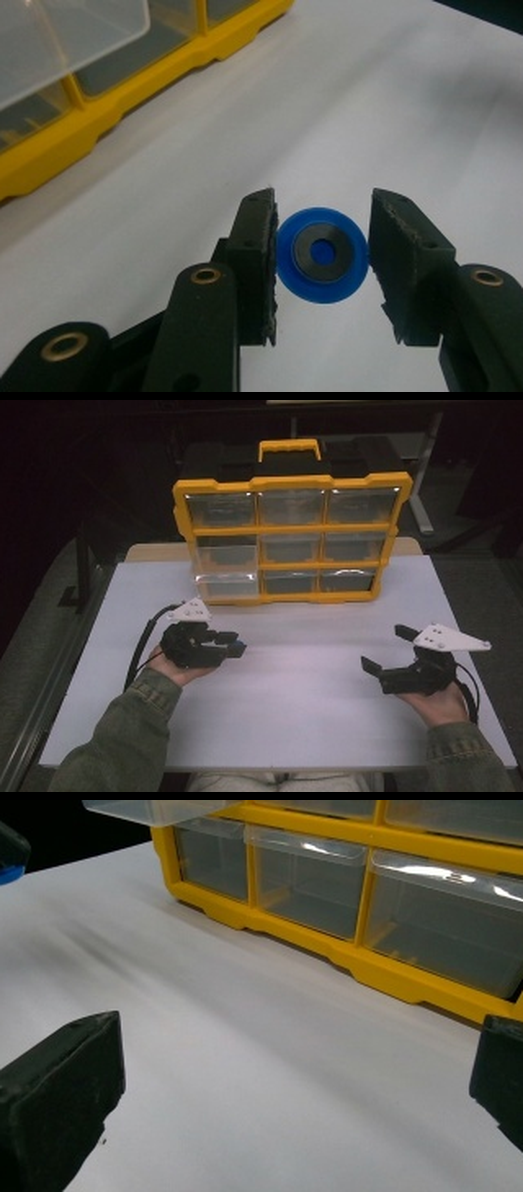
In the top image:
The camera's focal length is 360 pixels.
(1) How far is point (404,190) beyond the blue disc at (322,255) as seen from the camera?
Solution: 16.8 cm
(2) What margin of depth does point (270,105) have over point (158,221)?
Solution: 7.1 cm
(3) Along the viewing direction, how far away is point (481,146)?
Solution: 29.0 cm
(4) Find the distance between the blue disc at (322,255) and point (70,250).
Solution: 17.9 cm
(5) How much distance separates the camera from point (190,134)?
Solution: 27.6 cm
(6) Please report the distance between the lens and point (450,46).
Solution: 37.6 cm
